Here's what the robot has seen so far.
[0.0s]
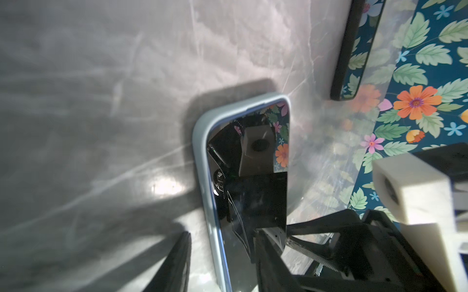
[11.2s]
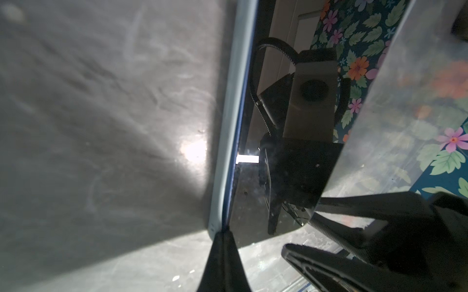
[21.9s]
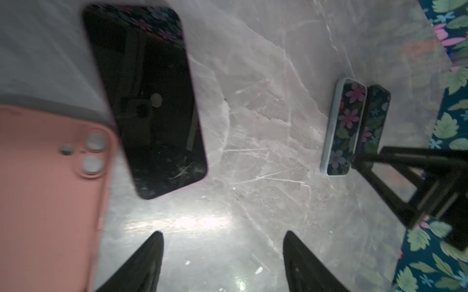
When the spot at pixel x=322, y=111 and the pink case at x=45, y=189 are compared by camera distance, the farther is the spot at pixel x=322, y=111.
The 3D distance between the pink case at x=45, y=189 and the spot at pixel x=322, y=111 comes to 33 cm.
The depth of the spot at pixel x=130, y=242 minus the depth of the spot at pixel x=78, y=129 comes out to 3 cm.
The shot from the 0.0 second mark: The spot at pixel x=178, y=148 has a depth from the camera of 8 cm.
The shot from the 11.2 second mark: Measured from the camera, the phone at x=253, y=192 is 8 cm away.
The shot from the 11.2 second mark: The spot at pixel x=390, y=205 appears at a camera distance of 11 cm.
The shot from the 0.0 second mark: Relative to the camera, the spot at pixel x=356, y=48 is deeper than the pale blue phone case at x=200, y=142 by 9 cm.
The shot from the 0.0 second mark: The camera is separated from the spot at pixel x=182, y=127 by 8 cm.
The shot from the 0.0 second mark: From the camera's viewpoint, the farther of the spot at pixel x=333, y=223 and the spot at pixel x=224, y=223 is the spot at pixel x=333, y=223.
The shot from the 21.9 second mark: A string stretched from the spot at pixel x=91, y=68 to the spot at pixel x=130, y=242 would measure 14 cm.
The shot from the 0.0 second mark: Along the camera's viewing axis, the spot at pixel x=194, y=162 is 9 cm out.
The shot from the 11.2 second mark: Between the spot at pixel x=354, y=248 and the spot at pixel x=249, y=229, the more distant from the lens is the spot at pixel x=354, y=248.
